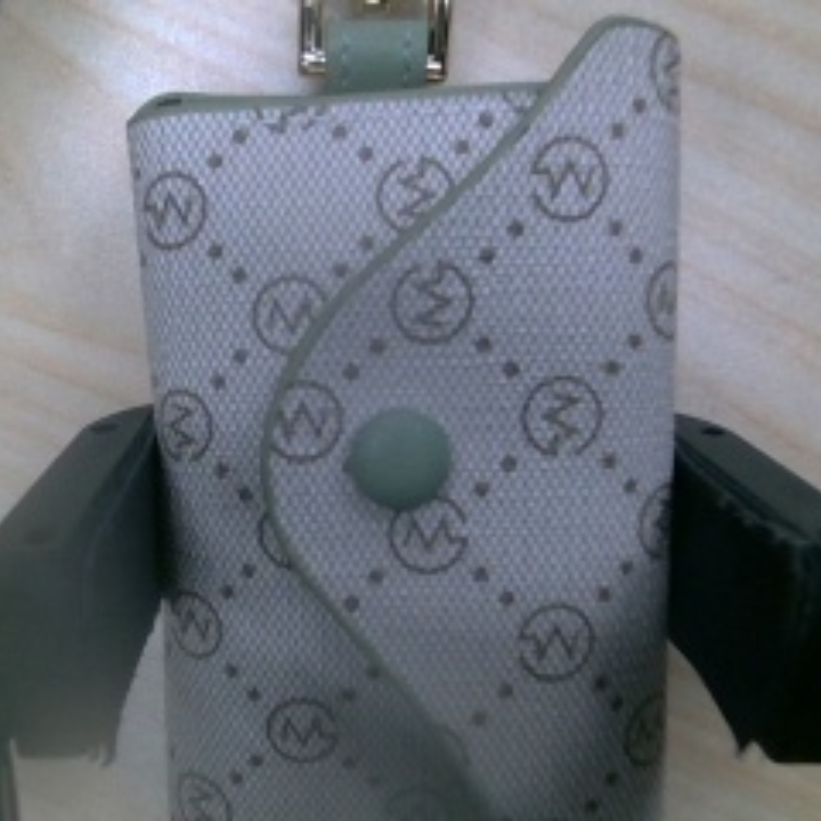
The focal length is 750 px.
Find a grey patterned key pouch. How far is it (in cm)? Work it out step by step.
Location: (412, 425)
Edges: (159, 420), (672, 420)
Size in pixels = 672 − 159 = 513 px
Actual size ≈ 5.4 cm
Depth = focal length × actual size ÷ size in pixels = 750 × 5.4 ÷ 513 = 7.9 cm
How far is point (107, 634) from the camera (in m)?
0.071
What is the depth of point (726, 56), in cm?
9.6
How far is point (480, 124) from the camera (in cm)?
7.8
